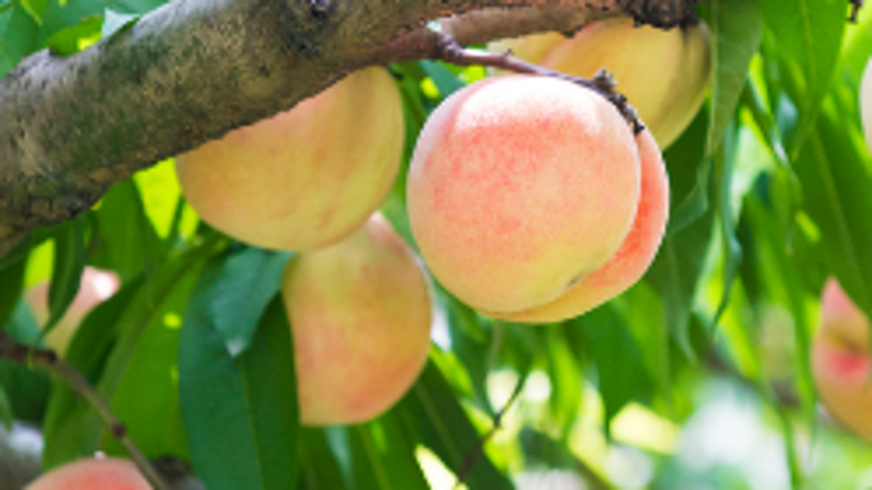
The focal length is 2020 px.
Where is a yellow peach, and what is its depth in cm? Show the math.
Position in the image: (534, 197)
Endpoints: (411, 166), (660, 232)
Apparent size = sqrt((660 - 411)^2 + (232 - 166)^2) = 258 px
True size ≈ 6.4 cm
Distance = focal length * true size / apparent size = 2020 * 6.4 / 258 = 50.1 cm
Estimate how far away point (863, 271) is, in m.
0.697
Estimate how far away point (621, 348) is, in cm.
74.5
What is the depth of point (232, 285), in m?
0.654
